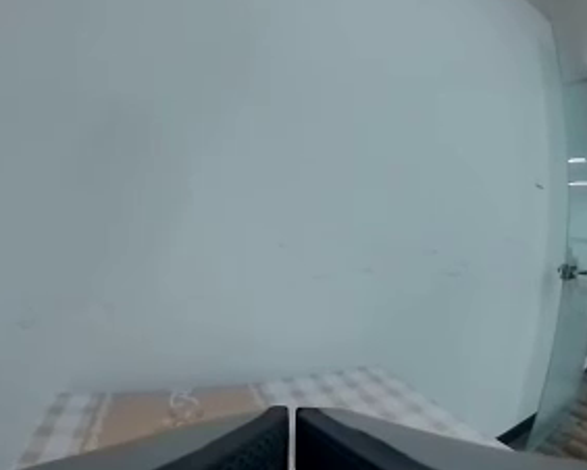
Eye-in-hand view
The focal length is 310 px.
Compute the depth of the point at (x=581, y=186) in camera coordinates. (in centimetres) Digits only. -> 144.9
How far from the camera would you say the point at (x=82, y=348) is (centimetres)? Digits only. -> 60.8
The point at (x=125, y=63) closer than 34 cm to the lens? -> no
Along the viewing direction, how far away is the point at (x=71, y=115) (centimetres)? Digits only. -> 59.5
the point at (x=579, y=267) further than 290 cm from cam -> no
